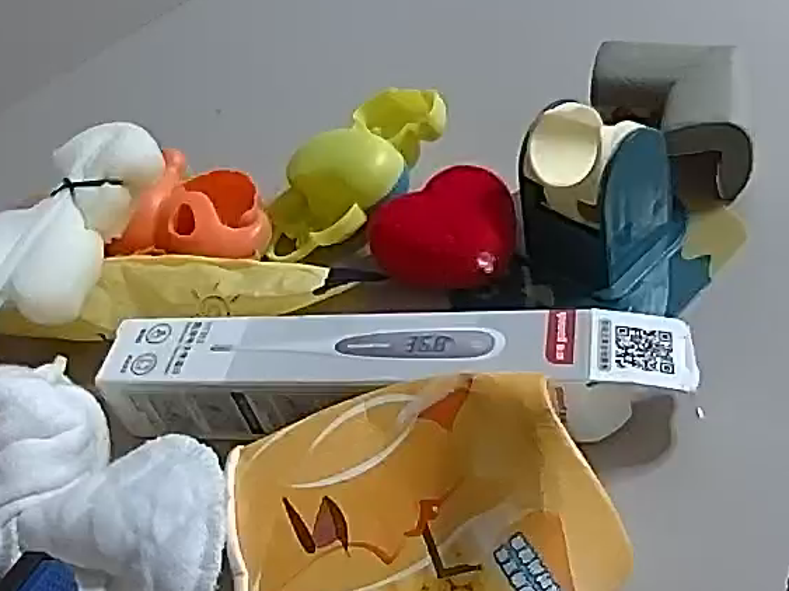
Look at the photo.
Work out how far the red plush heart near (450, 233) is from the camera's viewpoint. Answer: The red plush heart near (450, 233) sits about 26.3 centimeters away.
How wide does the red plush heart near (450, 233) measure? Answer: Approximately 4.7 centimeters.
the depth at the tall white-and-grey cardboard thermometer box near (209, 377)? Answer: 23.0 centimeters from the camera.
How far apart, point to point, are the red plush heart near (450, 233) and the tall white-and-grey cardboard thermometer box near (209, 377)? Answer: Best guess: 8.5 centimeters.
